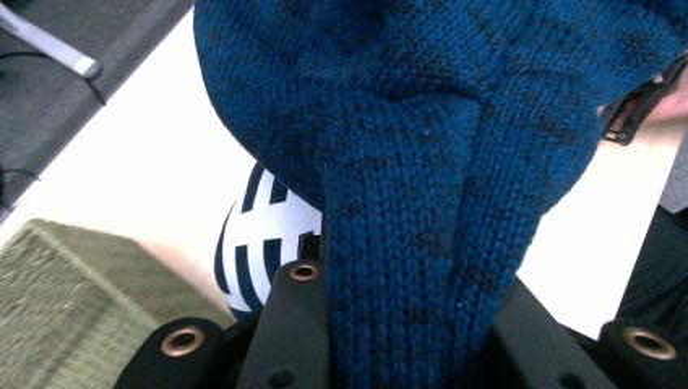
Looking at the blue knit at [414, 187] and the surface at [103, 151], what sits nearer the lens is the blue knit at [414, 187].
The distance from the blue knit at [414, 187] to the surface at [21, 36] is 1.773 m.
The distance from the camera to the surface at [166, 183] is 0.396 m.
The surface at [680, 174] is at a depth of 1.008 m.
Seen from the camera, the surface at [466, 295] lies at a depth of 0.061 m.
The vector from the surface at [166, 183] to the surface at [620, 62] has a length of 0.411 m.
